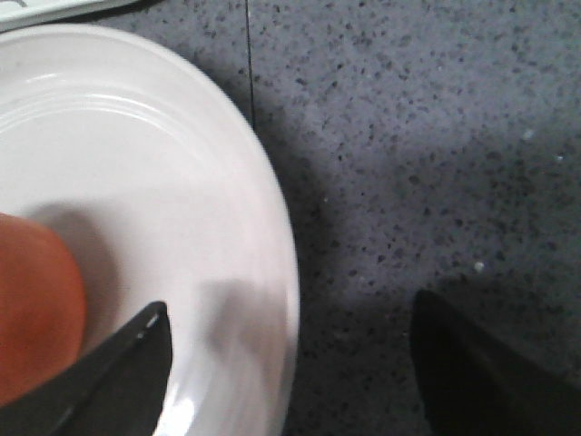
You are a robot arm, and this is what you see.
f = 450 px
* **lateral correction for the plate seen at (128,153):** Left
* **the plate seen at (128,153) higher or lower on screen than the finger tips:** Higher
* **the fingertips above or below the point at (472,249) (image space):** Below
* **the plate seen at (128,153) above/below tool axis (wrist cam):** 1.3 in up
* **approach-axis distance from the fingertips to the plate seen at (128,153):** 2.4 in
